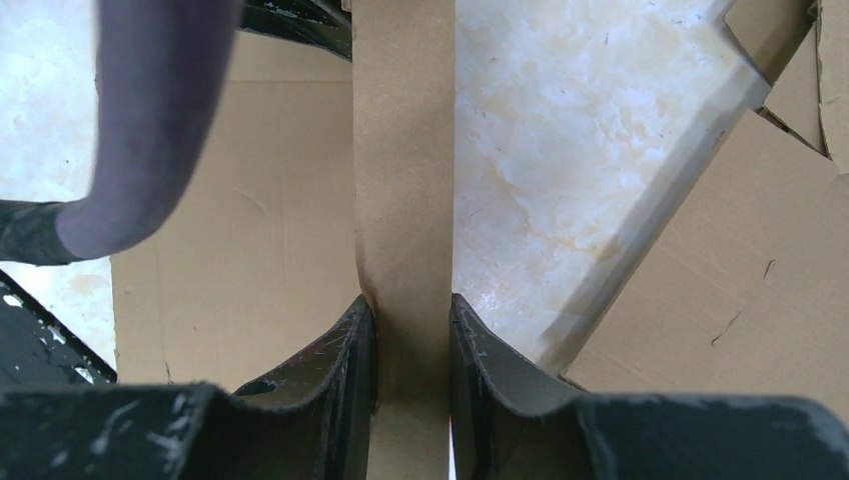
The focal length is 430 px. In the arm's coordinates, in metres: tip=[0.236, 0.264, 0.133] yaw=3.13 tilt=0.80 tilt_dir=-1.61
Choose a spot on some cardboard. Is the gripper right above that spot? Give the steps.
Cardboard: at (404, 55)
Spot straight below the gripper: (413, 302)
Error right in the image ≈ -0.003 m
Error up in the image ≈ 0.074 m
Image right, in the arm's axes = (cos(yaw), sin(yaw)) = (cos(3.13), sin(3.13)) = (-1.000, 0.012)
Image up, in the arm's axes = (-sin(yaw), cos(yaw)) = (-0.012, -1.000)
Move = error right × image right + error up × image up = -0.003 × (-1.000, 0.012) + 0.074 × (-0.012, -1.000) = (0.002, -0.074) m
Target = tip + move = (0.236, 0.264) + (0.002, -0.074) = (0.238, 0.190) m
Distance to move = √(0.002² + (-0.074)²) = 0.074 m
Lined up (within 0.02 m)? 0.074 ≥ 0.02, so no
